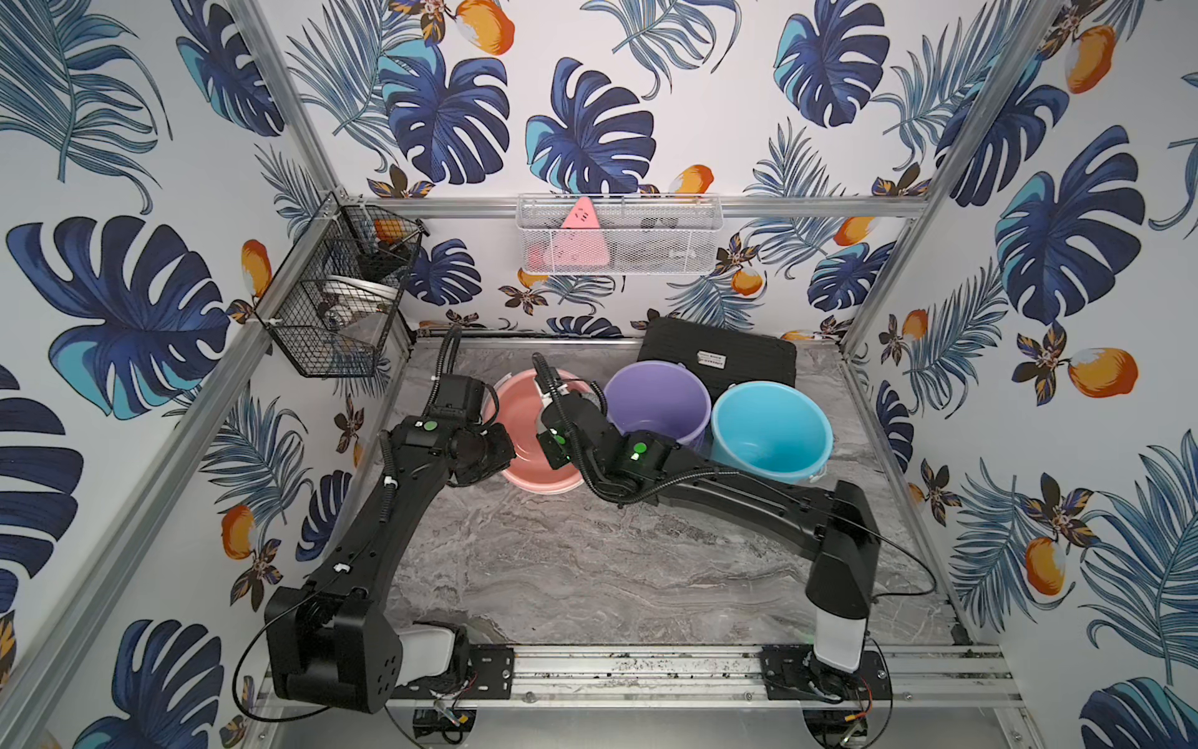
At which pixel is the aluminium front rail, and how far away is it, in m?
(545, 677), 0.767 m
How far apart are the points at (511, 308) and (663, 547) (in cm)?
70.4
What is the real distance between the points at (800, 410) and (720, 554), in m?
0.32
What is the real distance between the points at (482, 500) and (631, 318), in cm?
59.5
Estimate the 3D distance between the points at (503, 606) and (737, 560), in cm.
44.1
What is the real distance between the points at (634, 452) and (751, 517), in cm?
15.0
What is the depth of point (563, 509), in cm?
94.6
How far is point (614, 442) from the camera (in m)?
0.60
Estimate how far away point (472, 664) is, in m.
0.76
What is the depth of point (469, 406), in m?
0.65
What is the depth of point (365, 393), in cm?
109.6
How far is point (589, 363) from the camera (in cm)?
119.8
